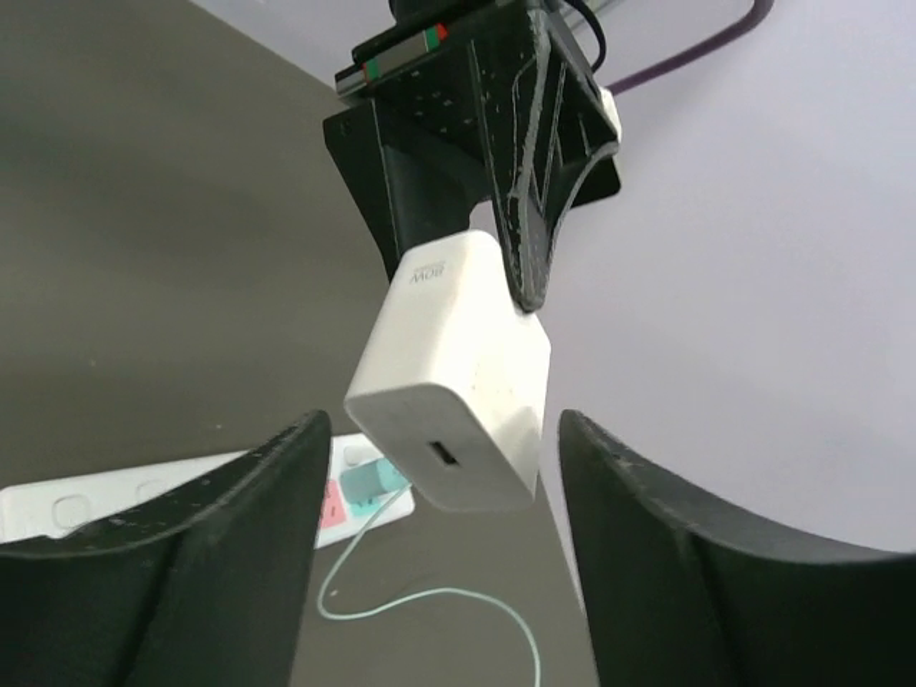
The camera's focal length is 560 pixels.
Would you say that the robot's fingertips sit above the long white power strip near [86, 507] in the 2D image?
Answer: yes
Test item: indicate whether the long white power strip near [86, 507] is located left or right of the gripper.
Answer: left
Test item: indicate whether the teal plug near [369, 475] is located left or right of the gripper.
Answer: left
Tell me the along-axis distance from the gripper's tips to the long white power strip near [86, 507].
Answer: 4.5 cm
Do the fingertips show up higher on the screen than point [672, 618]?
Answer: yes
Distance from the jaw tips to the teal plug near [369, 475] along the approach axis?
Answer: 12.0 cm
